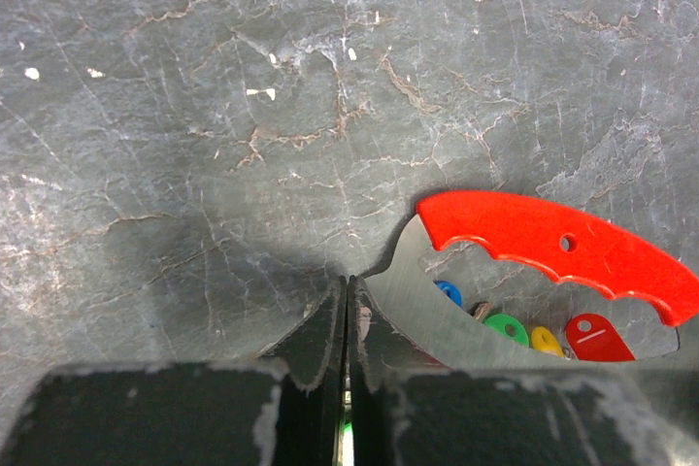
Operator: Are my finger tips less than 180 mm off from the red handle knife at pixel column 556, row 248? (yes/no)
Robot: yes
